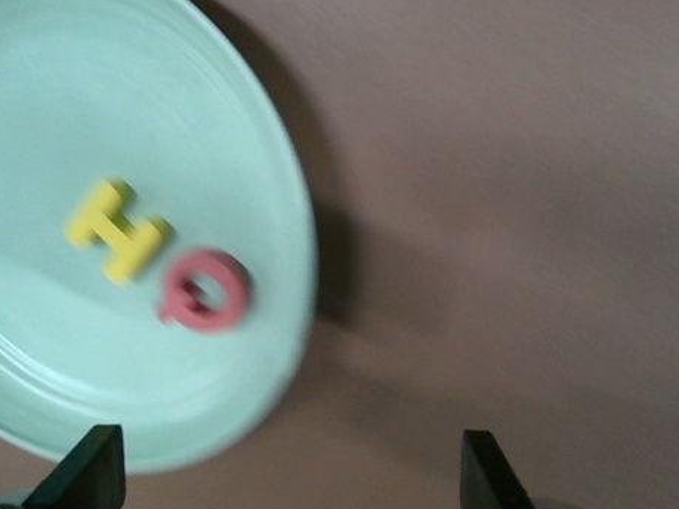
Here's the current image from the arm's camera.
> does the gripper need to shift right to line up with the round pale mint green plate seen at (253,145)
no
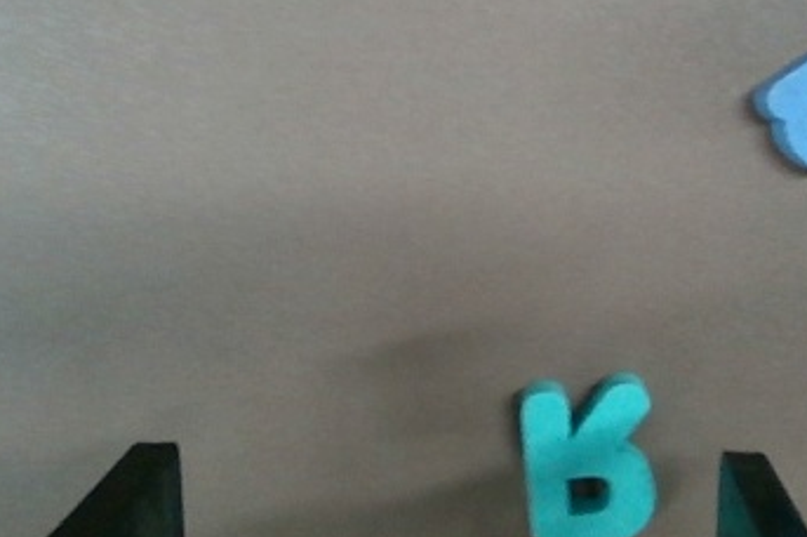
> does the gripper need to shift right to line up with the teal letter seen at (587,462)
yes
